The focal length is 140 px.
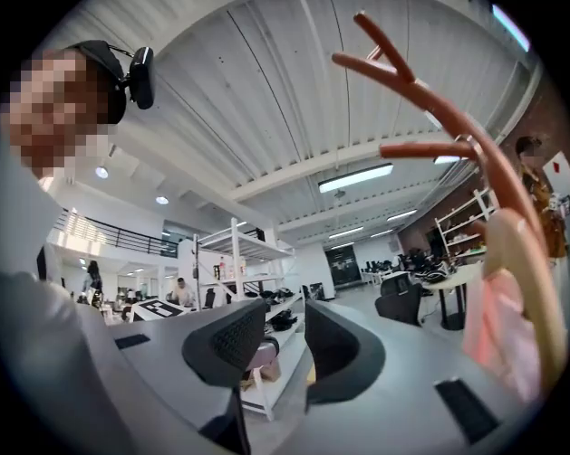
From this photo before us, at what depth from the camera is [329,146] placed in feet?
5.408

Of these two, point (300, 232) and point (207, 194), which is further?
point (300, 232)

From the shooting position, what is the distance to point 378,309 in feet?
3.255

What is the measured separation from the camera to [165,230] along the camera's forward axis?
5.575 metres

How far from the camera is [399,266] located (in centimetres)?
439.1

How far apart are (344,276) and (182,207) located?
28.104 ft

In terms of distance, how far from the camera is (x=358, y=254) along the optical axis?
5.393m

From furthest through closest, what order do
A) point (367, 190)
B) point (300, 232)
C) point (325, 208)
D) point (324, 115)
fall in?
point (300, 232) > point (325, 208) > point (367, 190) > point (324, 115)

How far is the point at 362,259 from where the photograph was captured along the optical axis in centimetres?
530.6

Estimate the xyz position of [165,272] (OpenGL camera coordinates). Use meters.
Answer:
(-5.306, -1.992, -4.810)

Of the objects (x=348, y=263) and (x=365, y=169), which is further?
(x=348, y=263)

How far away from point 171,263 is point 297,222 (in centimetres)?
603.8

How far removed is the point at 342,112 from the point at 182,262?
719.1 centimetres

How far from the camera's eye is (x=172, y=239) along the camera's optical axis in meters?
5.835

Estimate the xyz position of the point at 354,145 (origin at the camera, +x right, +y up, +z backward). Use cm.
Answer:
(98.2, 116.7, -166.4)

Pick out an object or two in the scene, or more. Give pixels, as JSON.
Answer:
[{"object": "hanger", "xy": [531, 268]}]

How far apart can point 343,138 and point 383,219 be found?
12.800 ft

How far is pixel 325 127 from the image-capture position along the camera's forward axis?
139.0 cm
